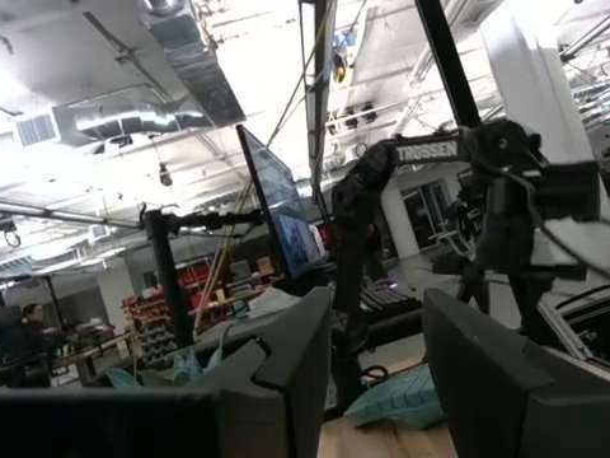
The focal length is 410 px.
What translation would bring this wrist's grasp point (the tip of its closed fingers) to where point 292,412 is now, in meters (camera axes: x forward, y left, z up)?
(-0.047, 0.021, -0.007)

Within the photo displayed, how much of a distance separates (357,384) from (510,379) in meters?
0.689

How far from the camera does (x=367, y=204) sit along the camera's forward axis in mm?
665

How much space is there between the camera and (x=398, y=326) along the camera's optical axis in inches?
38.46

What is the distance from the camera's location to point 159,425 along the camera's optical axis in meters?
0.037

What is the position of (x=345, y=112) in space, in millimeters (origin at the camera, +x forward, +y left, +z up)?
(4829, -479, 1365)

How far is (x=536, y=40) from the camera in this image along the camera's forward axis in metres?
3.247

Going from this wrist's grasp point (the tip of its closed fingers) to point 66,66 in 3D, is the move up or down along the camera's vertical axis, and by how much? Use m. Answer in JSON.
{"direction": "up", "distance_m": 1.147}

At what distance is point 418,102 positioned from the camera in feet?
15.443

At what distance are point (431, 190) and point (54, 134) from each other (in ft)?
11.883

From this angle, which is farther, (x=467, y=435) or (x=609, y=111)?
(x=609, y=111)

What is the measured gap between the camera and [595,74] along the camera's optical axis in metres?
4.486

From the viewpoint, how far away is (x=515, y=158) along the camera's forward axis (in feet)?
1.593

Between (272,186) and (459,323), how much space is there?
41.59 inches

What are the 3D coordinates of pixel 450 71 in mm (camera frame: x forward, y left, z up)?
(722, -263, 283)

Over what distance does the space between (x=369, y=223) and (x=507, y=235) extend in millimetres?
245

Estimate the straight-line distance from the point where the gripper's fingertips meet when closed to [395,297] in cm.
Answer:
98.0

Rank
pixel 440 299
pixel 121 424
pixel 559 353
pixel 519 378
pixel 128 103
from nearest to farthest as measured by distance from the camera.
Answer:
1. pixel 121 424
2. pixel 519 378
3. pixel 440 299
4. pixel 559 353
5. pixel 128 103

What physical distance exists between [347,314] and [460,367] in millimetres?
657

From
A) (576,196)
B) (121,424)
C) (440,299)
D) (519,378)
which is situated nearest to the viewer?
(121,424)

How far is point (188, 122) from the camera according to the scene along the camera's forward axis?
3670 millimetres

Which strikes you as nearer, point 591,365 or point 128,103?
point 591,365

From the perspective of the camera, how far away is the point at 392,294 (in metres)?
1.083

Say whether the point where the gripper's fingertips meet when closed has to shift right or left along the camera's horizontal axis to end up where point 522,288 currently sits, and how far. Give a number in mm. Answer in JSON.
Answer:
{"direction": "right", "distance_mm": 376}

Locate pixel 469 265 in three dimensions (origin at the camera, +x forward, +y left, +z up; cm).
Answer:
(53.0, -21.9, -4.8)

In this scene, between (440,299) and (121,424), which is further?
(440,299)

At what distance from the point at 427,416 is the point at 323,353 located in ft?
1.768
